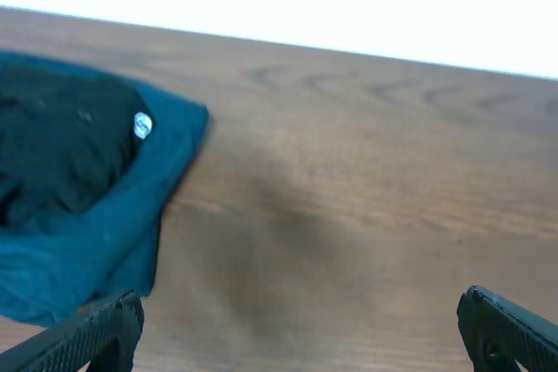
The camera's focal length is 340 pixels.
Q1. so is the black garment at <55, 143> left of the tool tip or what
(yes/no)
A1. Yes

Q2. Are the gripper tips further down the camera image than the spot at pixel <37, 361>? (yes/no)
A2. No

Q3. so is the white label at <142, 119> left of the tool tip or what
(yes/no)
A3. Yes

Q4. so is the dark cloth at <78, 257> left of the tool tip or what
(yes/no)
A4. Yes

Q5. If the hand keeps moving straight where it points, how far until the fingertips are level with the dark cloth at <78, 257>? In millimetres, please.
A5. About 156 millimetres

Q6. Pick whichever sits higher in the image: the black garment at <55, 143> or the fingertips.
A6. The black garment at <55, 143>

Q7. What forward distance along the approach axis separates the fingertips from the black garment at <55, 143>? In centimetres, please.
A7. About 20.1 centimetres

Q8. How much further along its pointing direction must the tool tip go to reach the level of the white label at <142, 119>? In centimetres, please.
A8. About 29.3 centimetres

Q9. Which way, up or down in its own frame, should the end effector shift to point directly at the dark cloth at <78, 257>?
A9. Down

